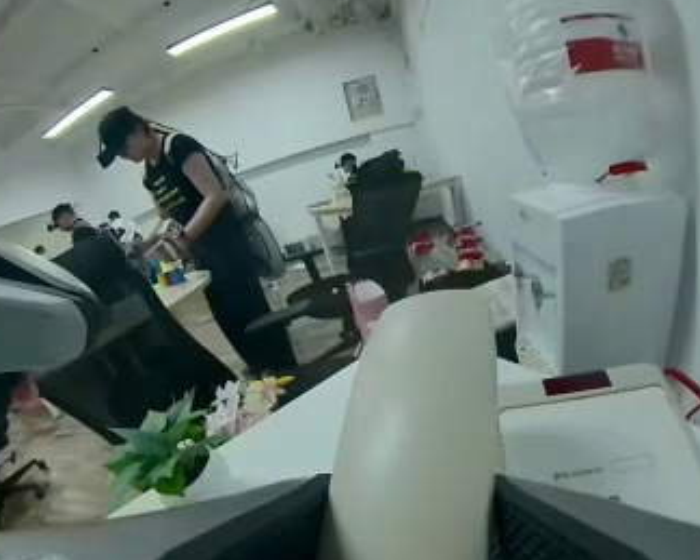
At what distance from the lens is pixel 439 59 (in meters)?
2.252

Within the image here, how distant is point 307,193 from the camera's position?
486.1cm

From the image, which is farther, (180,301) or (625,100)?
(180,301)

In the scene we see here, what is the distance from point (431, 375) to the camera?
94mm

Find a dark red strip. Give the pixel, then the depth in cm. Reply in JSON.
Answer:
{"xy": [575, 383], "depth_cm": 15.1}

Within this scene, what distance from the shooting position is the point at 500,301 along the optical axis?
92.4 cm

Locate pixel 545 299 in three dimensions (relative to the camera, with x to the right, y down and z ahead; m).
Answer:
(0.395, 0.033, 0.587)

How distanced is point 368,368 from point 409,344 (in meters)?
0.016

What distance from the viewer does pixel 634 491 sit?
9.3 centimetres

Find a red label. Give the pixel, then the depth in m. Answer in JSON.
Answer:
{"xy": [603, 55], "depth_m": 0.384}

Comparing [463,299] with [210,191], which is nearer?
[463,299]

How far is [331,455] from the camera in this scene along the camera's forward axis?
259mm

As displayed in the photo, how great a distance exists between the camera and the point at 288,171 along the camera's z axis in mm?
4780

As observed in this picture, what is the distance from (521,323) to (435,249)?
38.72 inches

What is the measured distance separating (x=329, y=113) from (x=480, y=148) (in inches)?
126.77

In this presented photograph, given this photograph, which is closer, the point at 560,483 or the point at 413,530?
the point at 413,530

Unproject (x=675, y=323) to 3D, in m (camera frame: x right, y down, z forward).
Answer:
(0.677, 0.072, 0.477)

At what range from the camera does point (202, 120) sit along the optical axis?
14.948ft

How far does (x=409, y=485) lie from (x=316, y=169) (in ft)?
16.344
